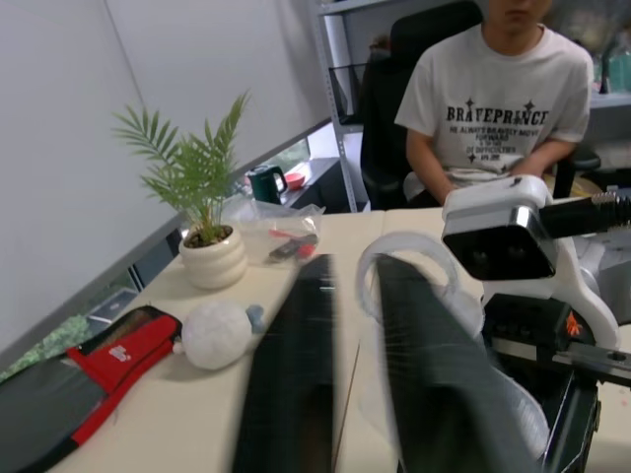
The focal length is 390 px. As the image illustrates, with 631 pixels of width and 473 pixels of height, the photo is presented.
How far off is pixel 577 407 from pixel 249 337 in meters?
0.346

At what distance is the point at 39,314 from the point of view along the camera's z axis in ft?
2.105

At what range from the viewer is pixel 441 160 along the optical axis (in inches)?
42.32

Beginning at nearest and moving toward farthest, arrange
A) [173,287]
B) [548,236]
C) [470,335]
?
1. [470,335]
2. [548,236]
3. [173,287]

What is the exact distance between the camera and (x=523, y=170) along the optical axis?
1004mm

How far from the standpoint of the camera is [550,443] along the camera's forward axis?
137 mm

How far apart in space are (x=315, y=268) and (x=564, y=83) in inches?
42.31

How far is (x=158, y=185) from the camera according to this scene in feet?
1.738

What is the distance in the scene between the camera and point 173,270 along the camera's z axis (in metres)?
0.656

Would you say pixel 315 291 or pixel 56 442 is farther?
pixel 56 442

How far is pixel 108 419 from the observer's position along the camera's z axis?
0.405 meters

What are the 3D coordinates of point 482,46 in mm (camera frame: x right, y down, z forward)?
(397, -460, 917)

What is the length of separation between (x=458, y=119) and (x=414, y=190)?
0.224 meters

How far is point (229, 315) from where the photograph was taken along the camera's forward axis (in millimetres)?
432

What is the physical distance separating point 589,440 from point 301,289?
0.142m

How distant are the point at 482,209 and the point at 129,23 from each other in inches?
37.29

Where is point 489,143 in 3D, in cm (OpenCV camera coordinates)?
(44.8, -24.9, 99.9)

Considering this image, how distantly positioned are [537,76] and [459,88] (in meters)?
0.173

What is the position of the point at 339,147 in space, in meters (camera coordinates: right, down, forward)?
(0.101, -0.389, 1.642)

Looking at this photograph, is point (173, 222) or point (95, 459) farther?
point (173, 222)

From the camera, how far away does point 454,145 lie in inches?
40.42

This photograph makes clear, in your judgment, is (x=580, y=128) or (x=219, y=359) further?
(x=580, y=128)

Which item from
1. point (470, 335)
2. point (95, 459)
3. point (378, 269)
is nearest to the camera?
point (470, 335)
